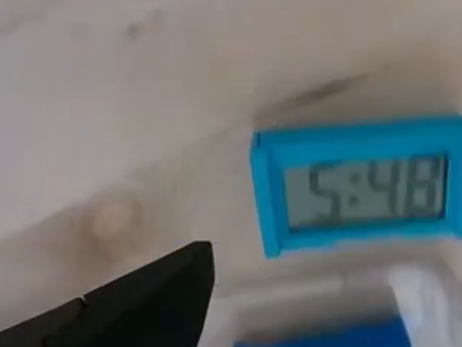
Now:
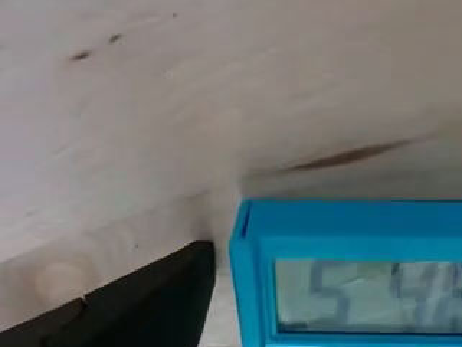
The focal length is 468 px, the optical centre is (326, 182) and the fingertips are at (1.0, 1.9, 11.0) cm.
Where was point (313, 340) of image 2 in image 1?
[316, 236]
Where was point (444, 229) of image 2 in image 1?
[400, 134]
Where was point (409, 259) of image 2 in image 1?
[380, 157]
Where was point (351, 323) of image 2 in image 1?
[343, 217]
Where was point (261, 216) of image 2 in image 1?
[269, 139]
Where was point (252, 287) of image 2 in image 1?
[268, 194]
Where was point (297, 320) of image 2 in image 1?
[302, 220]
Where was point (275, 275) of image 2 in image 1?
[284, 182]
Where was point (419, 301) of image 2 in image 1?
[391, 193]
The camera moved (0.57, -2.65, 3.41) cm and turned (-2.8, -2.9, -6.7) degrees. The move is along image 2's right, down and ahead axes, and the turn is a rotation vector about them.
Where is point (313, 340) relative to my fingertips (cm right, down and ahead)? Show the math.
In image 1: (316, 236)
Lens distortion: small
With the camera's turn undone = (316, 236) rotated by (2.8, 2.9, 6.7) degrees = (335, 213)
Parallax in y = 213 - 340 = -127 px
Pixels from centre = 213 - 182 = 31 px
Depth = (focal length * move down - pixels from centre * move ahead) / parallax = (468 * (-2.65) - 31 * 3.41) / (-127) = (-1240.2 - 105.71) / (-127) = -1345.91 / (-127) = 10.6 cm
Right of the camera = (x - centre x) * depth / focal length = (313 - 326) * 10.6 / 468 = -0.3 cm
Down from the camera = (y - centre y) * depth / focal length = (340 - 182) * 10.6 / 468 = 3.6 cm
Offset = (right, down, depth) - fingertips = (-0.3, 3.6, 10.6) - (1.0, 1.9, 11.0) = (-1.3, 1.7, -0.4) cm
Between the fingers? maybe
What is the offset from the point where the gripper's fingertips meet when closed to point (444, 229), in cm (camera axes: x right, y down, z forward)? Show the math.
In image 1: (400, 134)
Lens distortion: small
With the camera's turn undone = (400, 134) rotated by (2.8, 2.9, 6.7) degrees = (431, 121)
Parallax in y = 121 - 229 = -108 px
Pixels from centre = 121 - 182 = -61 px
Depth = (focal length * move down - pixels from centre * move ahead) / parallax = (468 * (-2.65) - (-61) * 3.41) / (-108) = (-1240.2 - (-208.01)) / (-108) = -1032.19 / (-108) = 9.6 cm
Right of the camera = (x - centre x) * depth / focal length = (444 - 326) * 9.6 / 468 = 2.4 cm
Down from the camera = (y - centre y) * depth / focal length = (229 - 182) * 9.6 / 468 = 1.0 cm
Offset = (right, down, depth) - fingertips = (2.4, 1.0, 9.6) - (1.0, 1.9, 11.0) = (1.4, -0.9, -1.4) cm
Between the fingers? maybe
